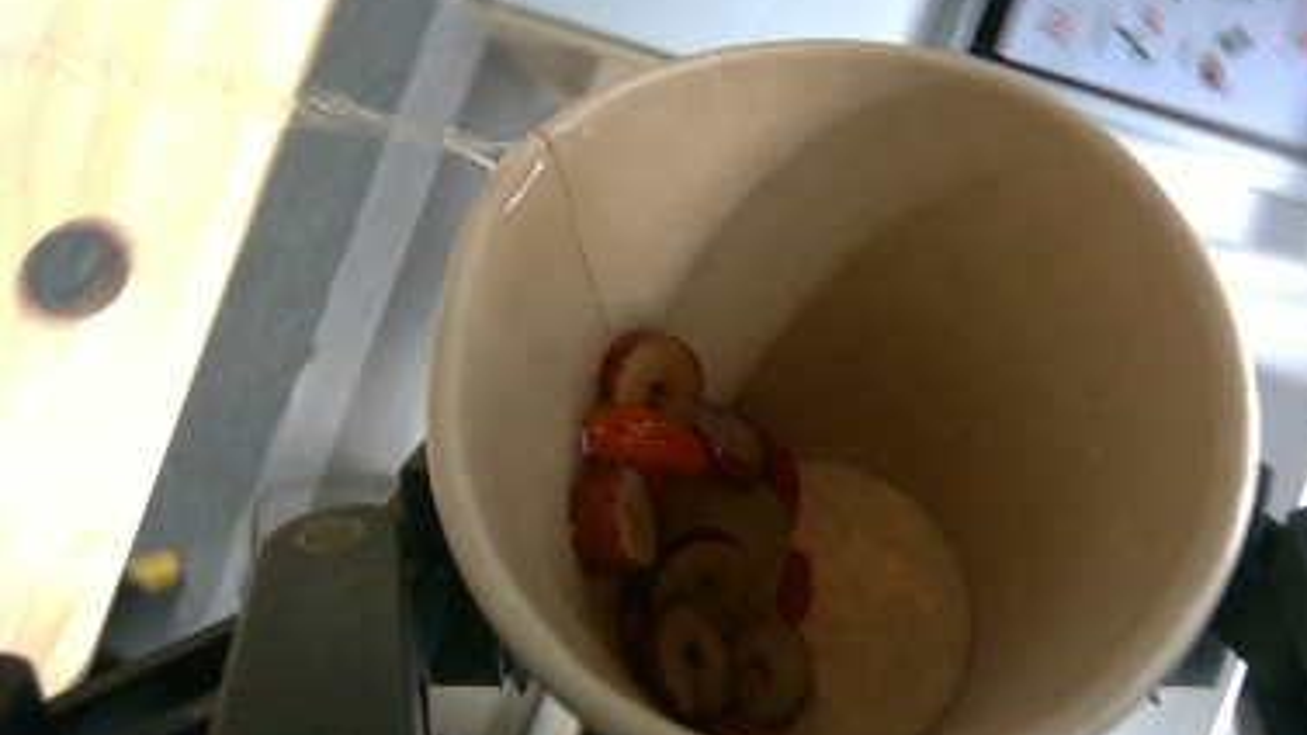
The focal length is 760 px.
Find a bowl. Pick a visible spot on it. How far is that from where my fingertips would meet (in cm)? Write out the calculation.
Where the fingertips would meet: pixel (792, 379), depth: about 11.2 cm
Bowl: pixel (840, 206), depth: about 12.0 cm
Ahead = object depth - fingertip depth = 12.0 - 11.2 = 0.8 cm
Right of the fingertips: about 0.8 cm
Down from the fingertips: about -2.7 cm
Total distance = sqrt(ahead^2 + right^2 + down^2) = sqrt(0.8^2 + 0.8^2 + (-2.7)^2) = 2.9 cm
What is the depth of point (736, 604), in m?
0.113
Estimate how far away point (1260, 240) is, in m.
1.427
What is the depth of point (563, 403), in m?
0.101
